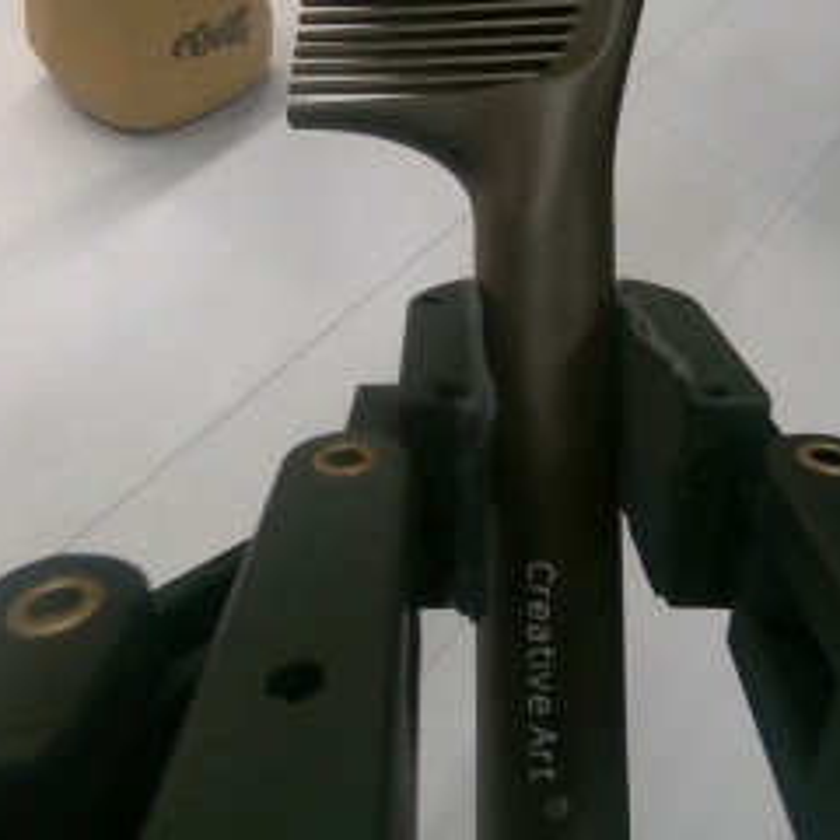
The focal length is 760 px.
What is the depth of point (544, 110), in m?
0.095
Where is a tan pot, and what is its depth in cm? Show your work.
Location: (148, 61)
Endpoints: (47, 64), (267, 64)
Span in the image = 267 − 47 = 220 px
Real span ≈ 7.5 cm
Distance from the camera = focal length × real span ÷ span in the image = 760 × 7.5 ÷ 220 = 25.9 cm
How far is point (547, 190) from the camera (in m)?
0.096
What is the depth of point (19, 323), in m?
0.228
